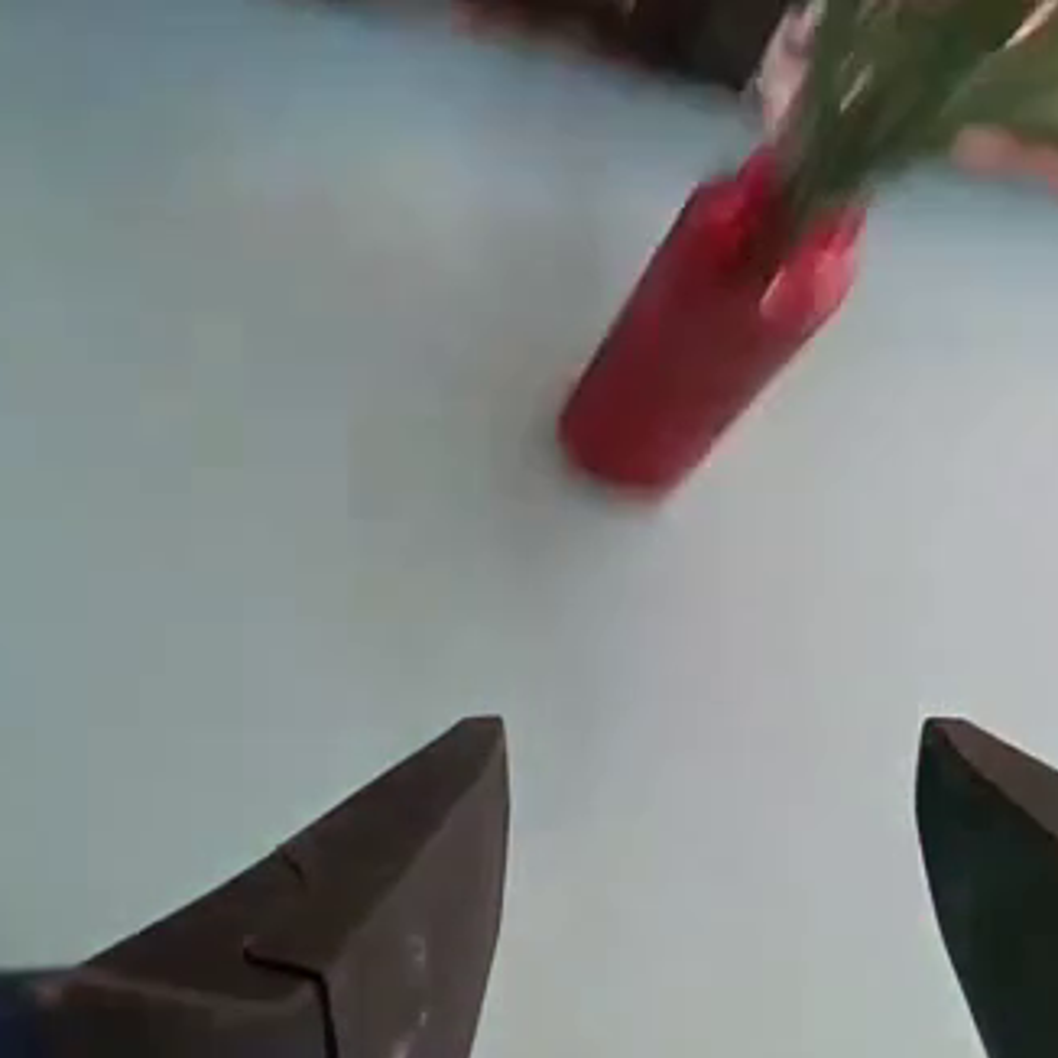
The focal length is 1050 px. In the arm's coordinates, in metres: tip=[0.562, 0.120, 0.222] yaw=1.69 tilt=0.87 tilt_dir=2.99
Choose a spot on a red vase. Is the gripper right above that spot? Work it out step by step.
Red vase: at (689, 342)
Spot straight below the gripper: (422, 990)
Gap right in the image: about 0.048 m
Gap up in the image: about 0.168 m
Image right, in the arm's axes = (cos(yaw), sin(yaw)) = (cos(1.69), sin(1.69)) = (-0.119, 0.993)
Image up, in the arm's axes = (-sin(yaw), cos(yaw)) = (-0.993, -0.119)
Move = gap right * image right + gap up * image up = 0.048 * (-0.119, 0.993) + 0.168 * (-0.993, -0.119) = (-0.173, 0.028) m
New position = tip + move = (0.562, 0.120) + (-0.173, 0.028) = (0.389, 0.148) m
Length of the move = sqrt((-0.173)^2 + 0.028^2) = 0.175 m
Lined up (within 0.02 m)? 0.175 >= 0.02, so no
